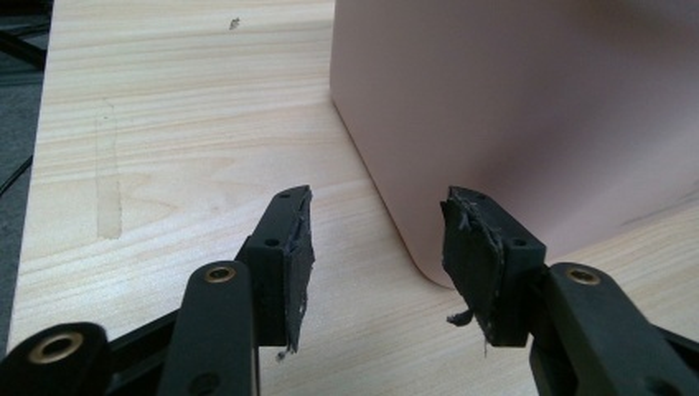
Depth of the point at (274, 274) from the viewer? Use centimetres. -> 7.4
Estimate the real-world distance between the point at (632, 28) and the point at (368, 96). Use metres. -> 0.109
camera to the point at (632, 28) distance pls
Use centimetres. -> 7.2
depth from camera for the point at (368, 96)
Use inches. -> 6.7
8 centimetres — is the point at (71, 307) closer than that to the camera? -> nope
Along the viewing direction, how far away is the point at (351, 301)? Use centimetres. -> 15.0
